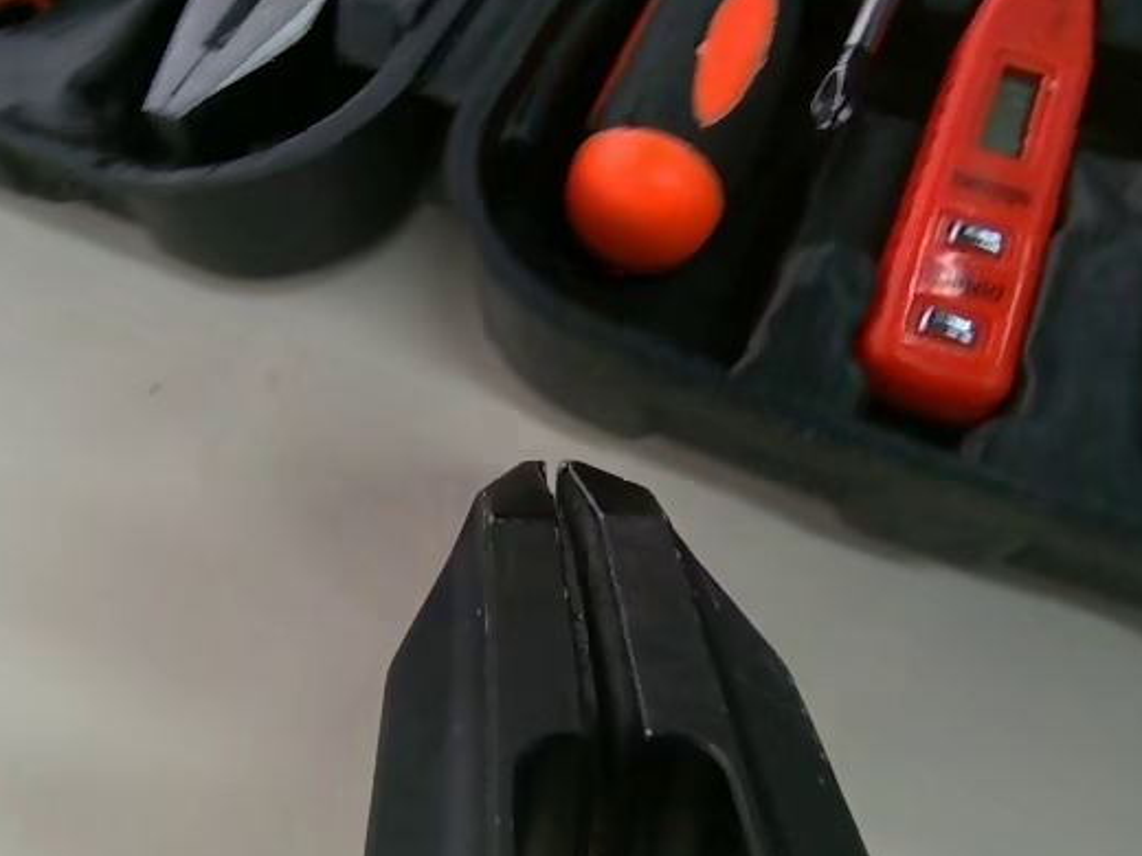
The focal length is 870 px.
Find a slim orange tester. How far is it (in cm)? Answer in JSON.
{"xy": [980, 185], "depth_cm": 10.9}
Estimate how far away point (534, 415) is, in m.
0.122
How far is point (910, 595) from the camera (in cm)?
11.2
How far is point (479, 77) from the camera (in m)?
0.115
